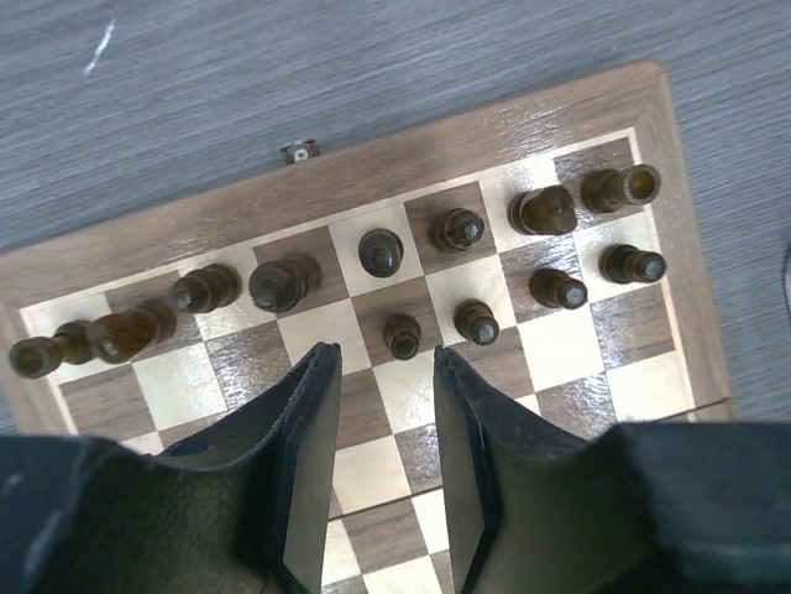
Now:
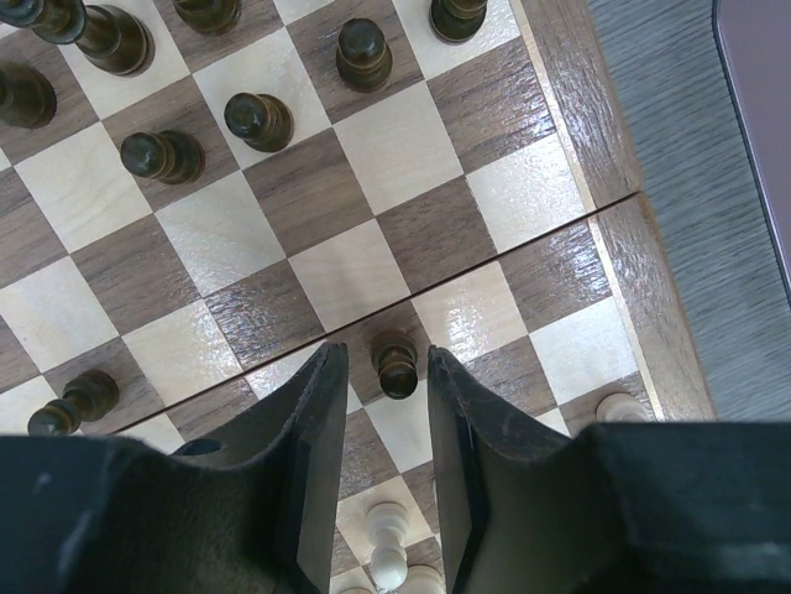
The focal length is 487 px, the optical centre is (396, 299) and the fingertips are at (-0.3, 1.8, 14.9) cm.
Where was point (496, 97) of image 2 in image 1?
[635, 320]
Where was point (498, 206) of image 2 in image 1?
[625, 395]
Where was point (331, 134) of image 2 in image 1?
[515, 330]
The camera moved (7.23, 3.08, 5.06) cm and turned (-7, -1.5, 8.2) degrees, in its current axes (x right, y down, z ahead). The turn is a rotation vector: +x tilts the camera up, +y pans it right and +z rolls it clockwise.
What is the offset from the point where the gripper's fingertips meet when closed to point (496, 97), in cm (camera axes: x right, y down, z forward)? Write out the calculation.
Same point in image 1: (635, 320)
Lens distortion: small
Without the rotation = (635, 320) rotated by (7, 1.5, -8.2) degrees = (649, 224)
Shift in x = 649 − 496 = 153 px
Pixels from centre = 649 − 396 = 253 px
Depth = (focal length × move right − pixels from centre × move ahead) / shift = (487 × 7.23 − 253 × 5.06) / 153 = (3521.01 − 1280.18) / 153 = 2240.83 / 153 = 14.6 cm
Right of the camera = (x − centre x) × depth / focal length = (496 − 396) × 14.6 / 487 = 3.0 cm
Down from the camera = (y − centre y) × depth / focal length = (97 − 299) × 14.6 / 487 = -6.1 cm
Offset = (right, down, depth) − fingertips = (3.0, -6.1, 14.6) − (-0.3, 1.8, 14.9) = (3.3, -7.9, -0.3) cm
If I closed now, would that point be between the fingertips? no
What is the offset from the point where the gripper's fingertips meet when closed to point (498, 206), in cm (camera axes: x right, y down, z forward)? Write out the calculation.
Same point in image 1: (625, 395)
Lens distortion: small
Without the rotation = (625, 395) rotated by (7, 1.5, -8.2) degrees = (645, 301)
Shift in x = 645 − 498 = 147 px
Pixels from centre = 645 − 396 = 249 px
Depth = (focal length × move right − pixels from centre × move ahead) / shift = (487 × 7.23 − 249 × 5.06) / 147 = (3521.01 − 1259.94) / 147 = 2261.07 / 147 = 15.4 cm
Right of the camera = (x − centre x) × depth / focal length = (498 − 396) × 15.4 / 487 = 3.2 cm
Down from the camera = (y − centre y) × depth / focal length = (206 − 299) × 15.4 / 487 = -2.9 cm
Offset = (right, down, depth) − fingertips = (3.2, -2.9, 15.4) − (-0.3, 1.8, 14.9) = (3.5, -4.7, 0.5) cm
If I closed now, would that point be between the fingertips? no
